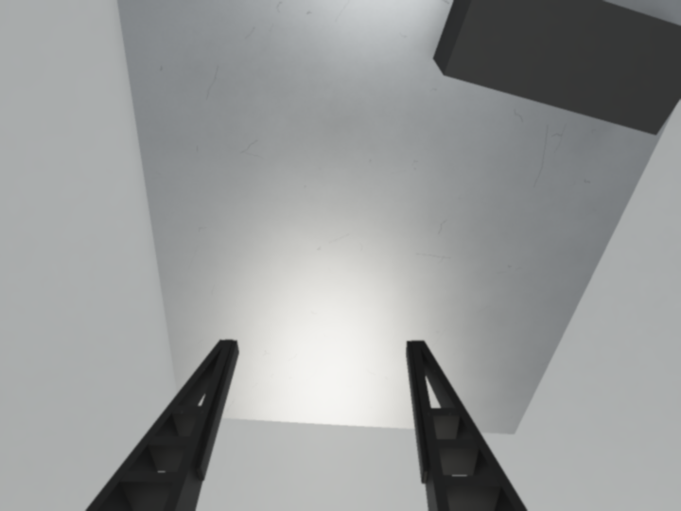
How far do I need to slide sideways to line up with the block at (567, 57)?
Roughly 8.2 cm to the right.
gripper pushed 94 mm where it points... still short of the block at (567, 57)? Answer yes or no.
No.
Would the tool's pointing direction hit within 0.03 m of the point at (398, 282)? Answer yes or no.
No.
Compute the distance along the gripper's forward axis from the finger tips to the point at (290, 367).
Looks like 9.7 cm.
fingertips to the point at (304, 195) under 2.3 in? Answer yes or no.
No.
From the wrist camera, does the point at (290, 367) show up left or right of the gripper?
My answer: left.
